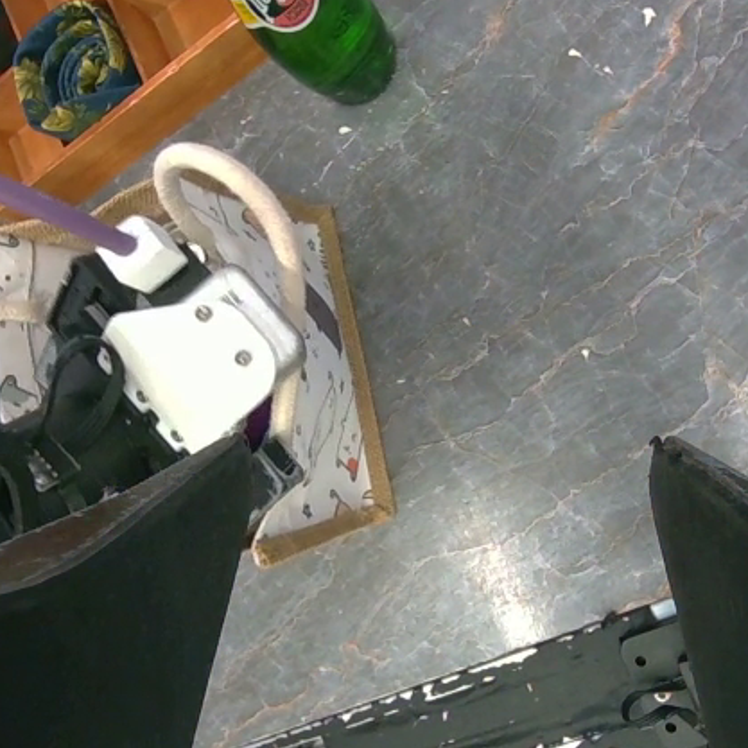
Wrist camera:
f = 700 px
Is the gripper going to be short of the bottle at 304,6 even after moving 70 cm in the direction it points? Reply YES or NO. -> NO
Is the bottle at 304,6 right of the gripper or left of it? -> left
